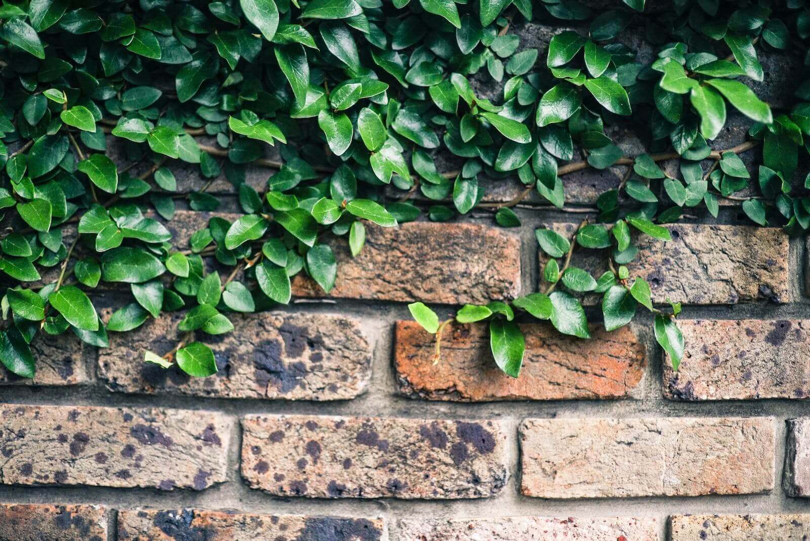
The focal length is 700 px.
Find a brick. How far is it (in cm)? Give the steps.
Position in the image: (249, 358)
Opposite edges: (98, 363), (370, 356)
Size in the image = sqrt((370 - 98)**2 + (363 - 356)**2) = 272 px
Real size ~ 22.2 cm
Distance from the camera = focal length * real size / size in the image = 700 * 22.2 / 272 = 57.1 cm
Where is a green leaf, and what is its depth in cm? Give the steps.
Position in the image: (507, 346)
Opposite edges: (500, 318), (514, 376)
Size in the image = sqrt((514 - 500)**2 + (376 - 318)**2) = 60 px
Real size ~ 4.8 cm
Distance from the camera = focal length * real size / size in the image = 700 * 4.8 / 60 = 56.0 cm
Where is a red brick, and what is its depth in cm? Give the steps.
Position in the image: (372, 457)
Opposite edges: (244, 452), (504, 461)
Size in the image = sqrt((504 - 244)**2 + (461 - 452)**2) = 260 px
Real size ~ 21.2 cm
Distance from the camera = focal length * real size / size in the image = 700 * 21.2 / 260 = 57.1 cm
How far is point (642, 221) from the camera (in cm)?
56.8
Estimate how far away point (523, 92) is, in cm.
56.7
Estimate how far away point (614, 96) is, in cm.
55.4
